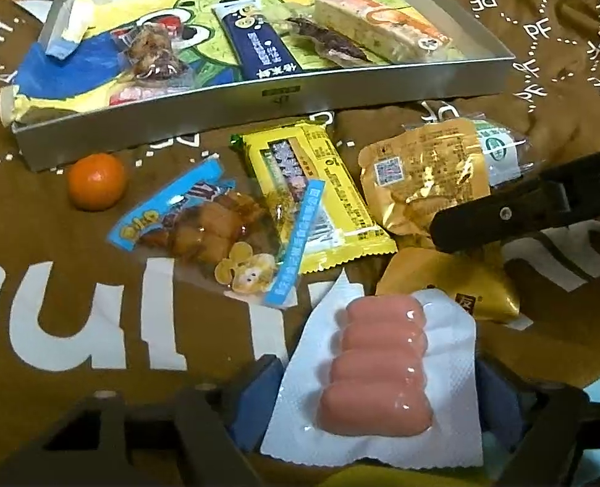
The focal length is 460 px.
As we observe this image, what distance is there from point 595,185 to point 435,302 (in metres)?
0.075

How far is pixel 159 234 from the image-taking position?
204mm

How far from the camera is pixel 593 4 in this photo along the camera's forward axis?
366 millimetres

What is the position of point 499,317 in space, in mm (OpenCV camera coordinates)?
(84, 32, 180)

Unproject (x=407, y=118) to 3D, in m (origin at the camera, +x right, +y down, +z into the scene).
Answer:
(0.072, -0.087, 0.302)

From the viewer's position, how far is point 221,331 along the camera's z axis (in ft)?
0.535

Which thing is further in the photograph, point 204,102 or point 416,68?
point 416,68

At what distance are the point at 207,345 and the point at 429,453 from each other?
83 millimetres

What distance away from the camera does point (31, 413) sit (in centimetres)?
12.5

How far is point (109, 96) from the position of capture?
0.916 ft

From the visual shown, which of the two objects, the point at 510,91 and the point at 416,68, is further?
the point at 510,91

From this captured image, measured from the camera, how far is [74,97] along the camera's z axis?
0.287 meters

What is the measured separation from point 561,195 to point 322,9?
0.308m

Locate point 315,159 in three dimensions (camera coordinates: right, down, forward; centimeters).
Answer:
(0.8, -4.6, 25.0)

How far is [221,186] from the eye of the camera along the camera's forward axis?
224 millimetres

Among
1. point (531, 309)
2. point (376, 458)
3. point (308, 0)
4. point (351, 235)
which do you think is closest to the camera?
point (376, 458)

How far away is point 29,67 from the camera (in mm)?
259

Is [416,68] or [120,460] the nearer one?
[120,460]

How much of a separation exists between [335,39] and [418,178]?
16.3 centimetres

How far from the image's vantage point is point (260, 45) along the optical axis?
0.322m

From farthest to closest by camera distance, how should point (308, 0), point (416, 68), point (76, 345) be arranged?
point (308, 0) → point (416, 68) → point (76, 345)

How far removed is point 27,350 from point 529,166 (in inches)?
10.65

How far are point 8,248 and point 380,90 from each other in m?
0.239
